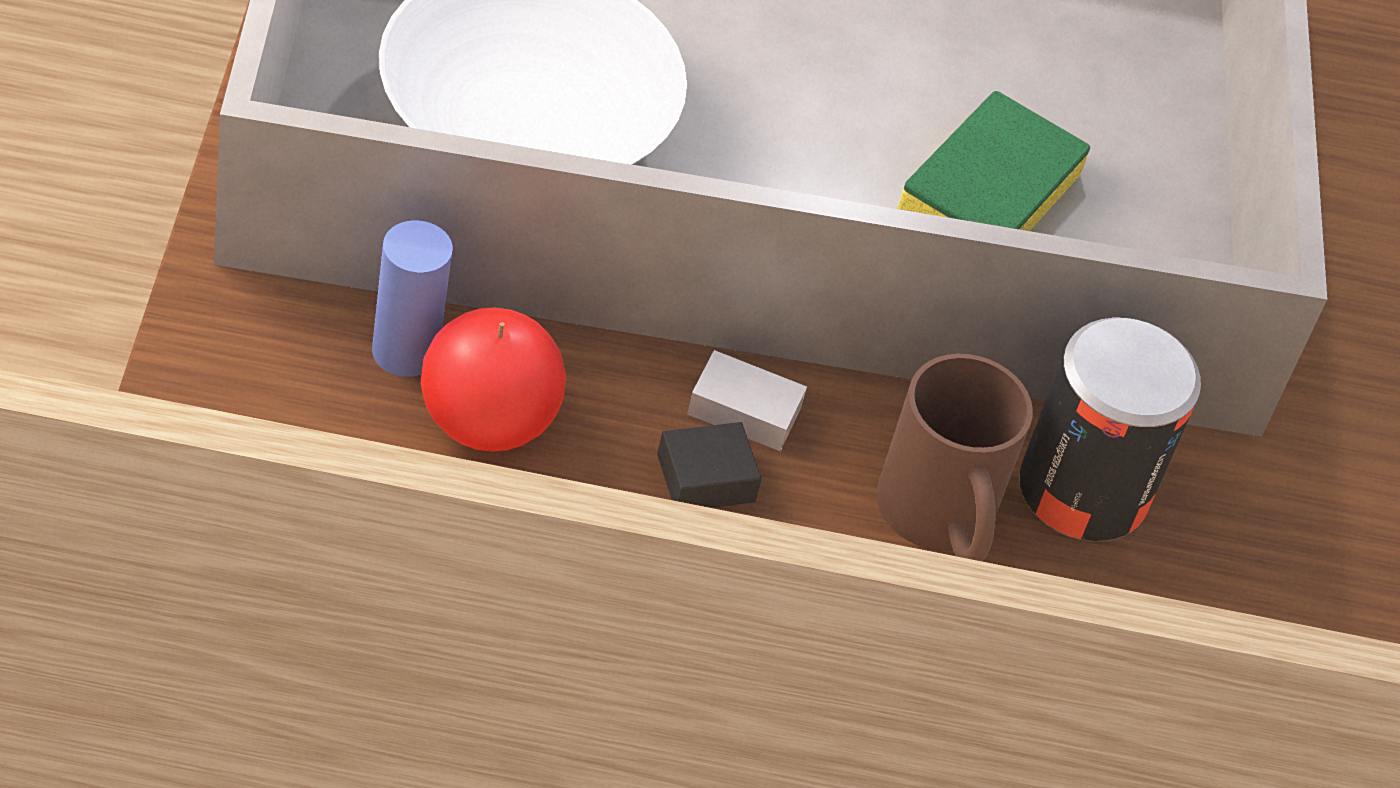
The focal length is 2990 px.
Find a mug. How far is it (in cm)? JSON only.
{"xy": [947, 475], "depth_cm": 156.7}
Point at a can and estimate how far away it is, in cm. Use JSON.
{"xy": [1108, 428], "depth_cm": 155.9}
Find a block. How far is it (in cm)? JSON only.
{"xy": [709, 465], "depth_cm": 160.0}
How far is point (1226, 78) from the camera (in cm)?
188.1
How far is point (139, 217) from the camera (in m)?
2.68
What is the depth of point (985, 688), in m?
1.25
